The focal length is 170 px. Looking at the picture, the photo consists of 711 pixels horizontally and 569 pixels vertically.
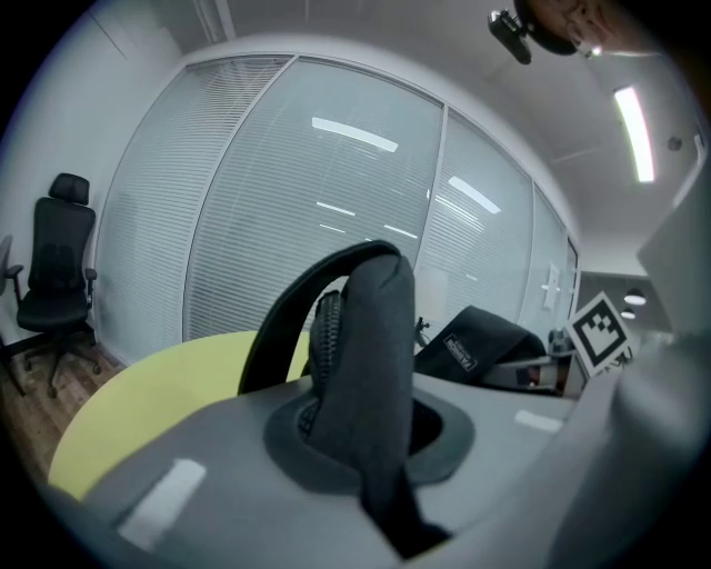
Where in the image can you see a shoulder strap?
(373, 333)

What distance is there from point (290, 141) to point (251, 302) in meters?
0.803

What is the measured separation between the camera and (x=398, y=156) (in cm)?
76.4

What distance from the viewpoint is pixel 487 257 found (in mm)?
945

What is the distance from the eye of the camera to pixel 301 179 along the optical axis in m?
0.680

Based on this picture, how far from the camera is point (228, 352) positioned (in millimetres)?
376

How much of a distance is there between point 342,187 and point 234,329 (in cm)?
83.8

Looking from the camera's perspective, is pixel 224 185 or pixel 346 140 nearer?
pixel 224 185

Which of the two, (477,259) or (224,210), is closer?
(224,210)

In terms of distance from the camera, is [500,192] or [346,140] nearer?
[346,140]

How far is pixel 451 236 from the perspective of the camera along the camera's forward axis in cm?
86.5

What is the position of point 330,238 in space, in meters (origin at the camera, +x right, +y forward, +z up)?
(-0.122, 0.732, 0.207)

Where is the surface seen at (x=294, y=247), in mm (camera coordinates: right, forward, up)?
(-276, 702, 164)

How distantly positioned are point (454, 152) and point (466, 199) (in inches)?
13.23

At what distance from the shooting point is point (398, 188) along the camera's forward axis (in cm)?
77.8

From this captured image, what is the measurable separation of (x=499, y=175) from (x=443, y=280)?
123.8 cm

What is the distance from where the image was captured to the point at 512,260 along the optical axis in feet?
3.343

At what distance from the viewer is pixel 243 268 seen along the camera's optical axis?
660 millimetres
